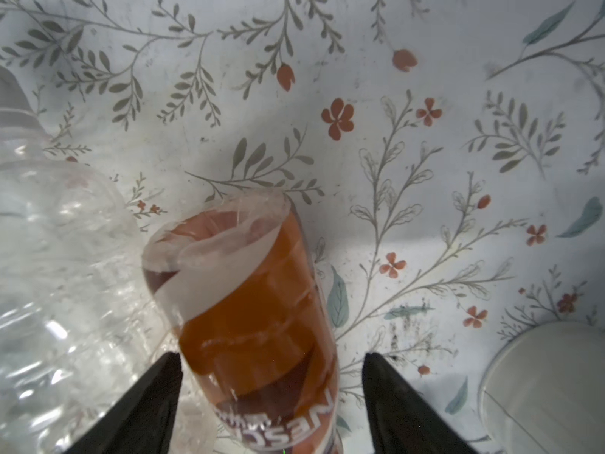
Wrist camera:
1. What's the distance from my viewpoint to pixel (396,282)?
5.9 inches or so.
2. Judging from the image, how far is pixel (544,210) from pixel (315,400)?
Straight line: 6.2 inches.
3. Give the depth of pixel (257,63) relative to the camera.
Around 4.5 inches.
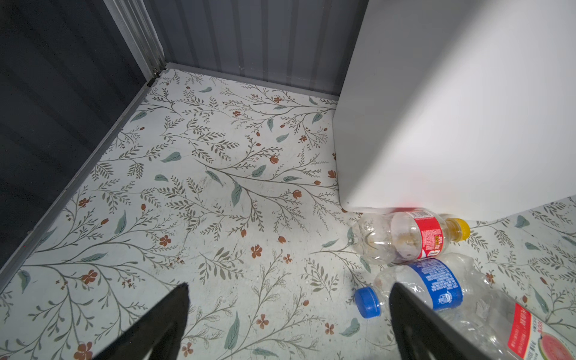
4. What's the distance from my viewpoint to pixel (188,31)?
17.0 inches or so.
5. Judging from the image, how far is pixel (445,134) from pixel (67,300)?
Straight line: 17.2 inches.
6. Give the depth of pixel (211,73) relative to the camera.
Around 18.6 inches.
